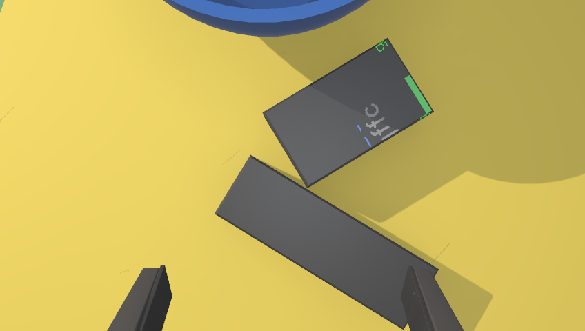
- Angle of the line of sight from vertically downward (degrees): 3°
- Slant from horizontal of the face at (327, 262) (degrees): 0°
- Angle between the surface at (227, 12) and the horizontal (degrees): 0°
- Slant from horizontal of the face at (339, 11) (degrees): 86°
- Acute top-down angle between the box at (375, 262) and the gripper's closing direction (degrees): 31°
